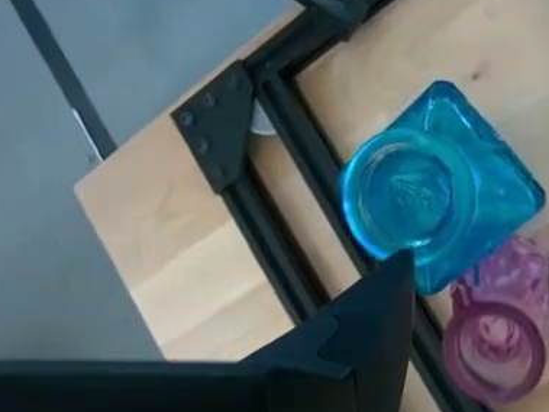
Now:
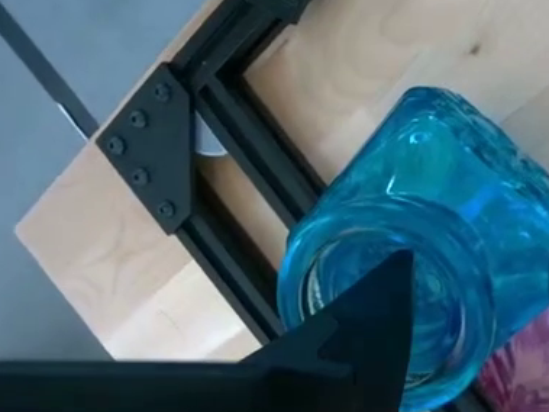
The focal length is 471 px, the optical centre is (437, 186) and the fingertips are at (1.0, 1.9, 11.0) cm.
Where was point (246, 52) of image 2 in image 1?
[304, 59]
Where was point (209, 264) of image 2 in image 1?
[244, 223]
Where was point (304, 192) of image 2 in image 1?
[331, 167]
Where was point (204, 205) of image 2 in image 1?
[247, 174]
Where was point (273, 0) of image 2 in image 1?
[332, 23]
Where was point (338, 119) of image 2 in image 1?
[364, 118]
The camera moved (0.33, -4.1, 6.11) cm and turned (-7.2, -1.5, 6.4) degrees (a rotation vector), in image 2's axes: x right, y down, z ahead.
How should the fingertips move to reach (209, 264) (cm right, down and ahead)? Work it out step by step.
Same point in image 1: (244, 223)
Lens distortion: small
Corrected for the turn = (244, 223) rotated by (7.2, 1.5, -6.4) degrees = (261, 184)
Shift in y = 184 - 264 = -80 px
Pixels from centre = 184 - 186 = -2 px
Depth = (focal length * move down - pixels from centre * move ahead) / shift = (471 * (-4.1) - (-2) * 6.11) / (-80) = (-1931.1 - (-12.22)) / (-80) = -1918.88 / (-80) = 24.0 cm
Right of the camera = (x - centre x) * depth / focal length = (209 - 437) * 24.0 / 471 = -11.6 cm
Down from the camera = (y - centre y) * depth / focal length = (264 - 186) * 24.0 / 471 = 4.0 cm
From the fingertips = (right, down, depth) - fingertips = (-11.6, 4.0, 24.0) - (1.0, 1.9, 11.0) = (-12.6, 2.1, 13.0) cm
Between the fingers? no
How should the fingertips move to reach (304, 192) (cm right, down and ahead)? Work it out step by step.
Same point in image 1: (331, 167)
Lens distortion: small
Corrected for the turn = (331, 167) rotated by (7.2, 1.5, -6.4) degrees = (338, 119)
Shift in y = 119 - 192 = -73 px
Pixels from centre = 119 - 186 = -67 px
Depth = (focal length * move down - pixels from centre * move ahead) / shift = (471 * (-4.1) - (-67) * 6.11) / (-73) = (-1931.1 - (-409.37)) / (-73) = -1521.73 / (-73) = 20.8 cm
Right of the camera = (x - centre x) * depth / focal length = (304 - 437) * 20.8 / 471 = -5.9 cm
Down from the camera = (y - centre y) * depth / focal length = (192 - 186) * 20.8 / 471 = 0.3 cm
From the fingertips = (right, down, depth) - fingertips = (-5.9, 0.3, 20.8) - (1.0, 1.9, 11.0) = (-6.9, -1.6, 9.8) cm
Between the fingers? no
